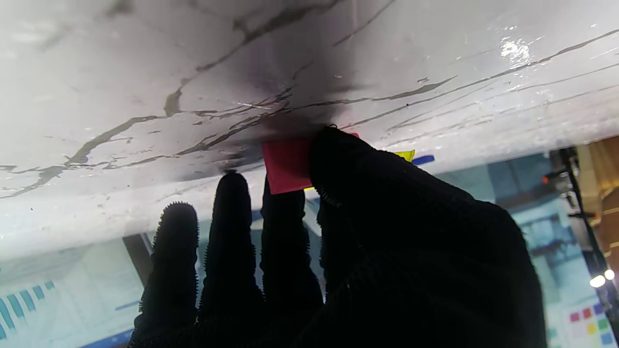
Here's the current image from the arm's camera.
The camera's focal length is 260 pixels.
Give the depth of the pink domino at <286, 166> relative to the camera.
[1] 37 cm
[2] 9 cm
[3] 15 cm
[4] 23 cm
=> [2]
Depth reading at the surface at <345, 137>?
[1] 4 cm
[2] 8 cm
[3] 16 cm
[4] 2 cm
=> [2]
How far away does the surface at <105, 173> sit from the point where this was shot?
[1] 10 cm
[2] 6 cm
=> [1]
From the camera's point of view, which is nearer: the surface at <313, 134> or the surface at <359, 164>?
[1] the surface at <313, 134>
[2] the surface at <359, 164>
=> [2]
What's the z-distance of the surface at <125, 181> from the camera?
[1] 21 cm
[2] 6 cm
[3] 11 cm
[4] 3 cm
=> [3]
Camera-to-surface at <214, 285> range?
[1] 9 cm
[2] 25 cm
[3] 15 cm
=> [1]
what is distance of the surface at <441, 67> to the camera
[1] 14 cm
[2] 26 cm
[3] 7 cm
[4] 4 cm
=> [3]
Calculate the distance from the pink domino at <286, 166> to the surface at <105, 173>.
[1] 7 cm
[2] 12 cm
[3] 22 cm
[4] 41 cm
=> [1]
